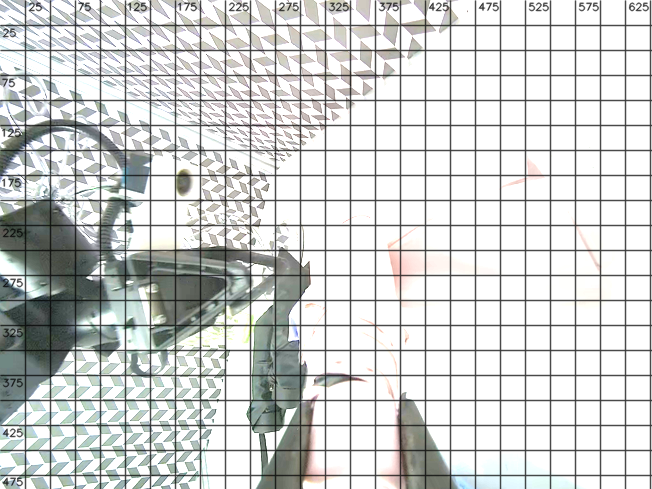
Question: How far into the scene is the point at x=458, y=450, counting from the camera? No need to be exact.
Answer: About 16 centimeters

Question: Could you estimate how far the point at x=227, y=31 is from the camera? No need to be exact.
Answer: About 39 centimeters

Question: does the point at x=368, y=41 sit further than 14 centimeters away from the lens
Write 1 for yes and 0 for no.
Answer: 1

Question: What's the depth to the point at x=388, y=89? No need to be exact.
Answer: About 34 centimeters

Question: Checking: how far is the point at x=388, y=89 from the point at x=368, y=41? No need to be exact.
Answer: About 6 centimeters

